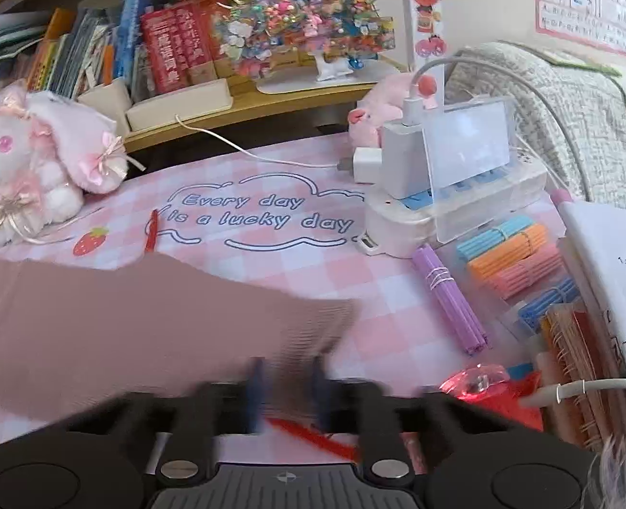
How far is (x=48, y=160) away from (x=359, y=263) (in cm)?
32.4

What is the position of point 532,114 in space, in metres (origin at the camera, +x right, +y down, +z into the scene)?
(0.367, -0.237, 0.483)

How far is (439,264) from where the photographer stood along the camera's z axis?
206 mm

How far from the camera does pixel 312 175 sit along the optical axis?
326 mm

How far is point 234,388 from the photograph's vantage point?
9.1cm

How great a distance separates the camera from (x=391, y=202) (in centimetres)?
22.7

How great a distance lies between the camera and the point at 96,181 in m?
0.319

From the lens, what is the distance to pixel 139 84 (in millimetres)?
382

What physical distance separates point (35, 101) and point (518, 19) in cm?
93.4

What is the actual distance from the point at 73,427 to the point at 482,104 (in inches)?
10.13

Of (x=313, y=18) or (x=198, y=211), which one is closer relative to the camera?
(x=198, y=211)

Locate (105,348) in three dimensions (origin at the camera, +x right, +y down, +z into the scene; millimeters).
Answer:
(-127, 57, 188)

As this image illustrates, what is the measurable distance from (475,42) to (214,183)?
0.684m

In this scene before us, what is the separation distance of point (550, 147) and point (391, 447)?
1.973 feet

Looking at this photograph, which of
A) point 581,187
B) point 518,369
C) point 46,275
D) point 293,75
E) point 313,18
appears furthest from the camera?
point 581,187

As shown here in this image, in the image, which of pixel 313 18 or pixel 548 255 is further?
pixel 313 18

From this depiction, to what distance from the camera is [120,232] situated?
0.972ft

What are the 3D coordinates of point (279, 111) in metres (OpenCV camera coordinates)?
(-0.036, -0.165, 0.390)

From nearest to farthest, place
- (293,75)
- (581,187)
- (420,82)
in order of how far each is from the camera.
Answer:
(420,82) < (293,75) < (581,187)

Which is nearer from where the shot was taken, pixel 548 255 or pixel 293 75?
pixel 548 255

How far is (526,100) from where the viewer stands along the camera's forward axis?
19.06 inches

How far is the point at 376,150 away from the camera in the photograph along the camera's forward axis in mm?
300

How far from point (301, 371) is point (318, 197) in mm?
167
